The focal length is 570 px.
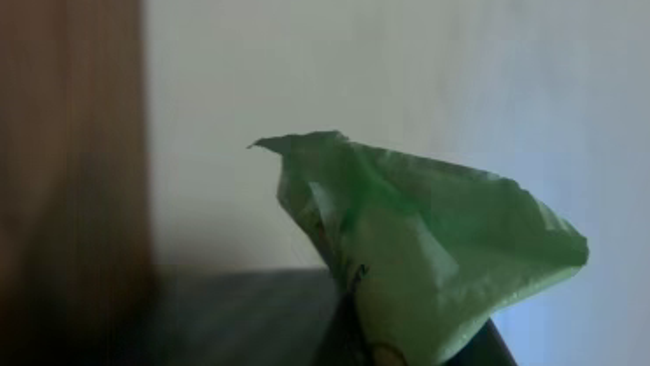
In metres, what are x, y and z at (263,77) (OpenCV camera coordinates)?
(-0.021, -0.038, 0.204)

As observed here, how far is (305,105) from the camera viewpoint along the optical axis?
20.5 cm

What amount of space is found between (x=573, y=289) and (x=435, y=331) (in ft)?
0.56

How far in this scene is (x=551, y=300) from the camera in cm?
22.1

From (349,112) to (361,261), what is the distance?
127 mm

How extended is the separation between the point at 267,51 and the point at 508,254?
0.465 ft

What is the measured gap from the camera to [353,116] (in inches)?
8.12

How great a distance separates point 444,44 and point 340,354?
0.15 m

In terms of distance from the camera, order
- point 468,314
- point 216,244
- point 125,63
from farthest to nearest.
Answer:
point 216,244 > point 125,63 > point 468,314

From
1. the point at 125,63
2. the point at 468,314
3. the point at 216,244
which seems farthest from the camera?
the point at 216,244

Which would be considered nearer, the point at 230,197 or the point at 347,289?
the point at 347,289

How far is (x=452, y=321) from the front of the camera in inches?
2.97

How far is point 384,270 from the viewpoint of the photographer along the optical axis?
0.08 m

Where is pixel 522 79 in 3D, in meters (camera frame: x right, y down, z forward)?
(0.075, -0.039, 0.205)

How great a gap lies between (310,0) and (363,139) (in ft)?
0.17

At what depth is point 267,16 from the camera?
7.87 inches

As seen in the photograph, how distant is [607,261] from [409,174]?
0.549ft

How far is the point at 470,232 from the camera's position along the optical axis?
0.272ft

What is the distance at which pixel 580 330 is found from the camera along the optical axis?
0.22 m

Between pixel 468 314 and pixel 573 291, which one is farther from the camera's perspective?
pixel 573 291

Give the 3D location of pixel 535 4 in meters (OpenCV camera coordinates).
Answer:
(0.079, -0.067, 0.200)

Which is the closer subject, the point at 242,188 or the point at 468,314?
the point at 468,314

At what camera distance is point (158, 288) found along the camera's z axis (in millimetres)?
210
